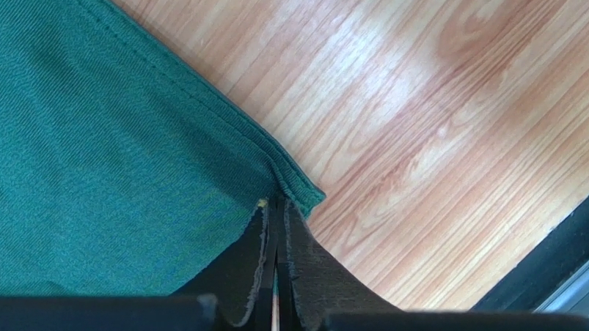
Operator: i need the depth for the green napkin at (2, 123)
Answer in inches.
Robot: 5.3
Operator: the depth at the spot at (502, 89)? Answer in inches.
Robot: 5.9
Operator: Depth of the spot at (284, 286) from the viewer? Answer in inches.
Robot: 3.2
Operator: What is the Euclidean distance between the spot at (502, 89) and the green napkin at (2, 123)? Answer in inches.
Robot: 5.9
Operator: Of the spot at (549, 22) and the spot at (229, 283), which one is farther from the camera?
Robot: spot at (549, 22)
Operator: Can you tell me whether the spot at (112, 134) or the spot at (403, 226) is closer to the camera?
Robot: spot at (112, 134)
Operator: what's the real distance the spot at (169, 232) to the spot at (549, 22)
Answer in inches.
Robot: 5.3
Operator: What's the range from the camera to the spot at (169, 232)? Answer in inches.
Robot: 6.0
